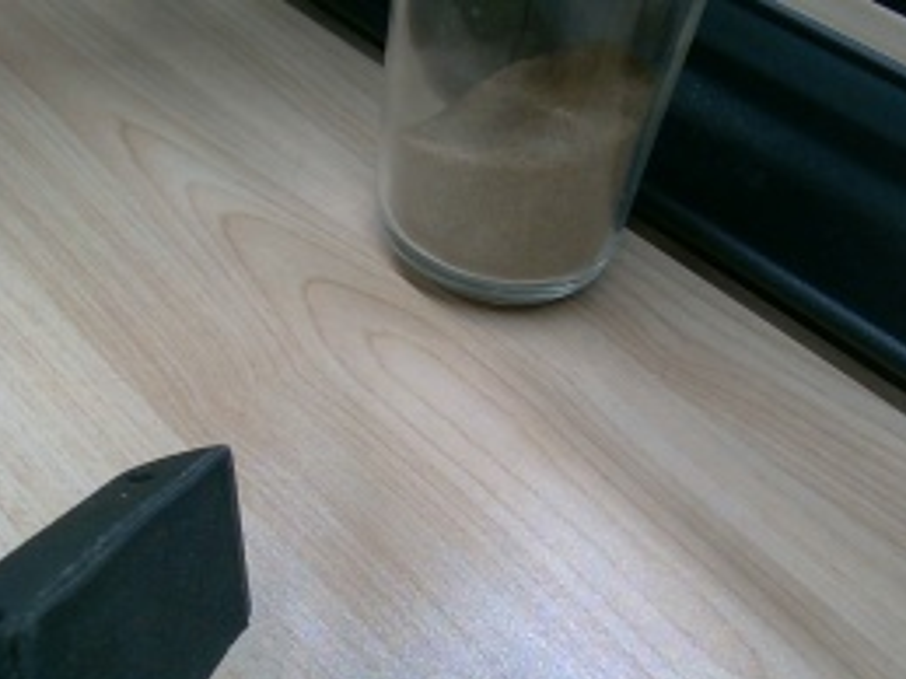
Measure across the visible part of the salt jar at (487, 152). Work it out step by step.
Physical size ~ 5.7 cm
Opposite edges: (383, 152), (645, 152)
Size in the image = 645 - 383 = 262 px
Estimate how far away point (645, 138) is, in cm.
16.2
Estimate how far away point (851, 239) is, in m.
0.228
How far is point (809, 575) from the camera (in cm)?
14.9
